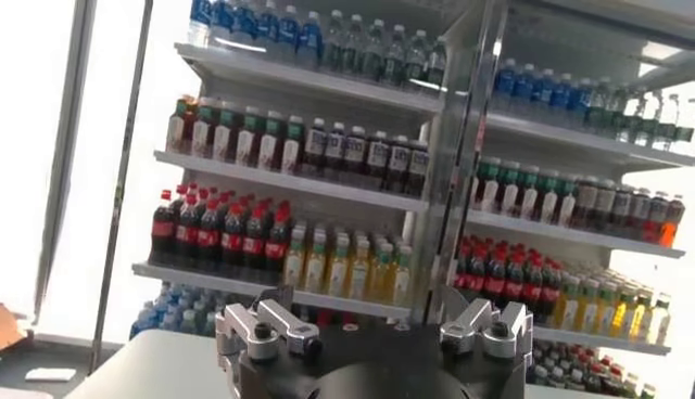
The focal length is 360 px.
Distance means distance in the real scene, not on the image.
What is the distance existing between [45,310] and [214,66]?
1.486 meters

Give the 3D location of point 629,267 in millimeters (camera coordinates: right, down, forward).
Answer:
(1285, 281, 1619)

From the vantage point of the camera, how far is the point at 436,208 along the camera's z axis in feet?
3.784

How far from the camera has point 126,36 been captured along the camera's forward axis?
1.661m

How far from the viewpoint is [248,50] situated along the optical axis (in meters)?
1.185

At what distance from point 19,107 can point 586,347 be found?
2715 millimetres

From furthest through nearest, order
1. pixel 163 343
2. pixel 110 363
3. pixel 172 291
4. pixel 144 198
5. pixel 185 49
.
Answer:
pixel 144 198
pixel 172 291
pixel 185 49
pixel 163 343
pixel 110 363

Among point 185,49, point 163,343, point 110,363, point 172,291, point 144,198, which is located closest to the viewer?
point 110,363

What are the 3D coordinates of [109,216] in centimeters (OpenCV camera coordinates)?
(-114.9, 5.2, 171.3)

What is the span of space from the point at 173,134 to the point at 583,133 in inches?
55.57

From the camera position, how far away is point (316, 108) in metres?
1.454

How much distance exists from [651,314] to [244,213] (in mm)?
1481

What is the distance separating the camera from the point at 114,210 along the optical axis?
3.322ft

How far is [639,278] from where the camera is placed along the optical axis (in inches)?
63.84

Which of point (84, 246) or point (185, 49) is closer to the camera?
point (185, 49)

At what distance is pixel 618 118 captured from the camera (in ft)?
4.288

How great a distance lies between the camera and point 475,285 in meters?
1.223

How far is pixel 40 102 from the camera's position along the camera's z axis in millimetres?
1663

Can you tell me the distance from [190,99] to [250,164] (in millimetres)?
279

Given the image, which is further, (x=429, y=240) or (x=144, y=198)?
(x=144, y=198)

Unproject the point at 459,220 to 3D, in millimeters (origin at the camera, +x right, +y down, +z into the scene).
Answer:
(338, 45, 1077)

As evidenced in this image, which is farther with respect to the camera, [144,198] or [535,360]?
[144,198]

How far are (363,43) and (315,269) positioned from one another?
0.773 meters
